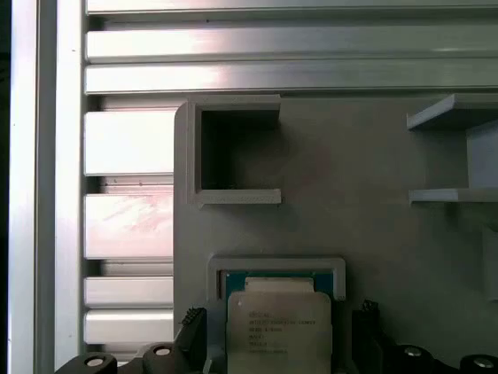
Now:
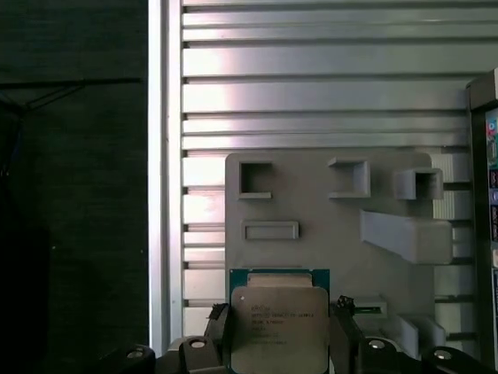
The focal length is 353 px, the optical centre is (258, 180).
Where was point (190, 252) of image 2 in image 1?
[101, 320]
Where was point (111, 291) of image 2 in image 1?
hidden
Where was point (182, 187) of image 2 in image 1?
[85, 177]
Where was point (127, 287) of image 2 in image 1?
hidden
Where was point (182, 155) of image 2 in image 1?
[87, 107]
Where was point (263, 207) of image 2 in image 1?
[263, 223]
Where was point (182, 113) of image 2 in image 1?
[87, 17]
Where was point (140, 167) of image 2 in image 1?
hidden
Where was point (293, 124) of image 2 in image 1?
[330, 40]
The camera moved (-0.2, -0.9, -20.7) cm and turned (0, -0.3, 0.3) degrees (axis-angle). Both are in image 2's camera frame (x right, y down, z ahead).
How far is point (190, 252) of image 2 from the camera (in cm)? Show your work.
Same point in image 1: (101, 320)
Lens distortion: small
With the camera's turn undone = (101, 320) rotated by (0, 0.3, -0.3) degrees = (104, 320)
Disparity in x = 104 − 190 = -86 px
Pixels from centre = 104 − 258 = -154 px
Depth = (focal length × move right − pixels from centre × move ahead) / disparity = (353 × (-0.2) − (-154) × (-20.7)) / (-86) = (-70.6 − 3187.8) / (-86) = -3258.4 / (-86) = 37.9 cm
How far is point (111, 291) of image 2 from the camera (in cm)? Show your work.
Same point in image 1: hidden, so can't triangulate
Depth by eye ≈ 120.9 cm
